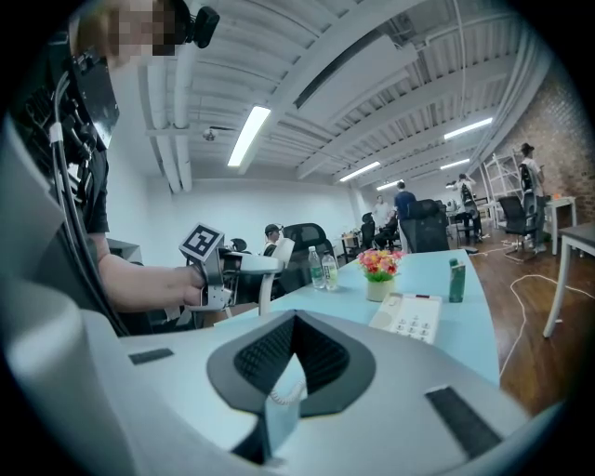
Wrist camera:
Q: How much farther off is the point at (336, 125) than the point at (229, 115)? Write numbers in words.
A: Sixty-nine centimetres.
Q: How far apart are the point at (258, 245) and the point at (229, 115) in real space, point to point? Write numbers in words.
A: Two hundred forty-four centimetres.
Q: Compute the depth of the point at (334, 187) in camera coordinates. Write numbers in words.
A: Four hundred thirty-three centimetres.
